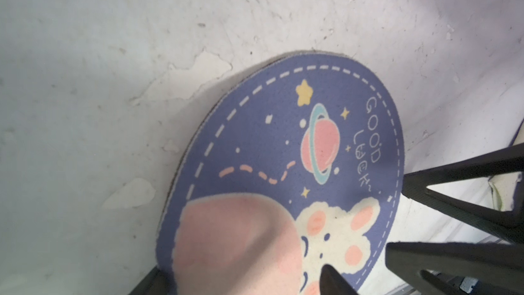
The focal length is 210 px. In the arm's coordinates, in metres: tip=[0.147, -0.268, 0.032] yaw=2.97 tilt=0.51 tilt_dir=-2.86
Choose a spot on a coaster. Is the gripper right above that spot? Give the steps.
Coaster: at (283, 198)
Going straight down, the gripper lands at: (234, 254)
Gap right in the picture ≈ 0.029 m
Gap up in the picture ≈ 0.023 m
Picture right, in the arm's axes = (cos(yaw), sin(yaw)) = (cos(2.97), sin(2.97)) = (-0.985, 0.171)
Picture up, in the arm's axes = (-sin(yaw), cos(yaw)) = (-0.171, -0.985)
Move = gap right * picture right + gap up * picture up = 0.029 * (-0.985, 0.171) + 0.023 * (-0.171, -0.985) = (-0.032, -0.018) m
New position = tip + move = (0.147, -0.268) + (-0.032, -0.018) = (0.115, -0.286) m
Distance to move = sqrt((-0.032)^2 + (-0.018)^2) = 0.037 m
Lined up (within 0.02 m)? 0.037 >= 0.02, so no
